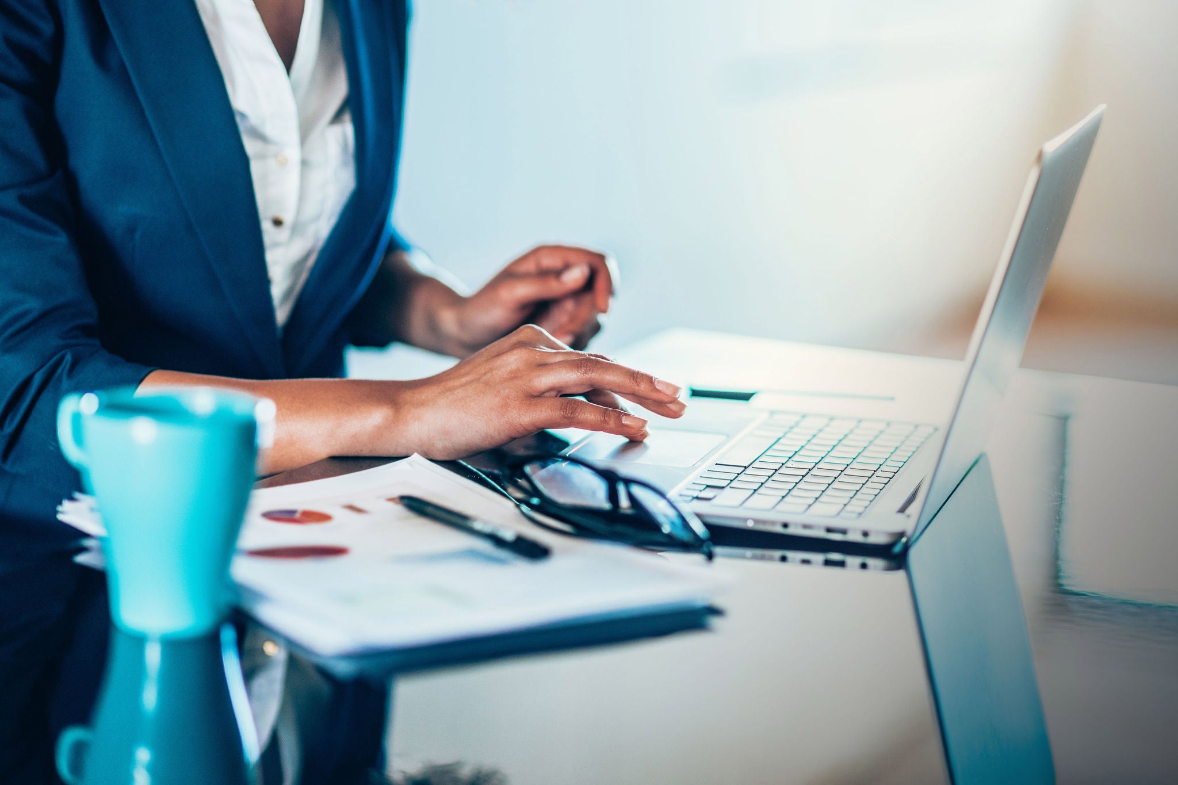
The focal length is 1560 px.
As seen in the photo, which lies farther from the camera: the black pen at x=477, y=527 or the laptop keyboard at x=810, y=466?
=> The laptop keyboard is farther.
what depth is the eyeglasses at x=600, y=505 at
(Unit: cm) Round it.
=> Depth: 88 cm.
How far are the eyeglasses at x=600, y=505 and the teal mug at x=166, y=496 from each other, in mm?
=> About 281 mm.
